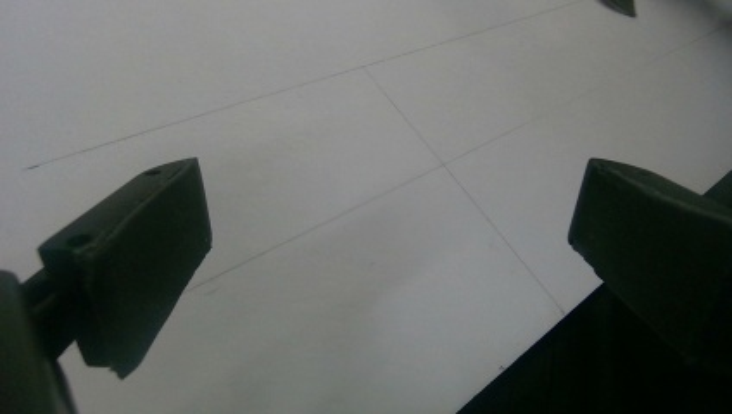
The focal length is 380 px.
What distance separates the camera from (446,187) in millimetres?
225

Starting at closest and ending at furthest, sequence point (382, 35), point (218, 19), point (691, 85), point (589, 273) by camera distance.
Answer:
point (589, 273) < point (218, 19) < point (382, 35) < point (691, 85)

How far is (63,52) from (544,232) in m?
0.301

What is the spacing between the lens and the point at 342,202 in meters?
0.205

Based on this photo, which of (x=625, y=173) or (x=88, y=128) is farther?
(x=88, y=128)

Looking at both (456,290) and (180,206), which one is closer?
(180,206)

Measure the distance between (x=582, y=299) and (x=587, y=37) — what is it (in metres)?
0.260

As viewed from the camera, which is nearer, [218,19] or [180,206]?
[180,206]

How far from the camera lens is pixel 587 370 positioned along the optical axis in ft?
0.609

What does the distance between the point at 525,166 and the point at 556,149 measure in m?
0.034

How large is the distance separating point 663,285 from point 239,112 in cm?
21.2

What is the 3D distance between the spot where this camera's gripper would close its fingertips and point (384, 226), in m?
0.096

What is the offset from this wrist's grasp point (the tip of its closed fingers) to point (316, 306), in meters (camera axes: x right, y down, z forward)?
(-0.028, 0.051, 0.066)

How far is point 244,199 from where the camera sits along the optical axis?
19.4cm

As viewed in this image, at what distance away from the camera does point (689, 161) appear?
28.4cm

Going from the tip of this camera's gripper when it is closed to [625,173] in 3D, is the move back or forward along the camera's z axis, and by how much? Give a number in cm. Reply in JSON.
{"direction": "back", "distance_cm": 2.8}

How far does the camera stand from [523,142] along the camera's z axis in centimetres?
25.7

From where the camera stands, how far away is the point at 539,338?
19.0cm

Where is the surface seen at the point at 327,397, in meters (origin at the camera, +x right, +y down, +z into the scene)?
(-0.016, 0.080, 0.156)

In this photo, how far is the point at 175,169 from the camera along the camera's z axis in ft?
0.257

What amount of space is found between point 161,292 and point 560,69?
0.335m

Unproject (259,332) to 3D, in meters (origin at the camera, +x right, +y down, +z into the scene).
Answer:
(-0.046, 0.055, 0.163)

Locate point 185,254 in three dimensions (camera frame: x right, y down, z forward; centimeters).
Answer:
(-3.8, 1.0, 7.9)

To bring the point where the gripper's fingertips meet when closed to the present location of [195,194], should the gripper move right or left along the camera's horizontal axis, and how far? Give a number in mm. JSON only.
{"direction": "left", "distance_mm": 42}

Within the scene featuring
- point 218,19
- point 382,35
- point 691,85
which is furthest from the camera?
point 691,85

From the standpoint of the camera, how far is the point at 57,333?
0.176 feet

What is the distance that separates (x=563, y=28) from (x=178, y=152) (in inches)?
13.43
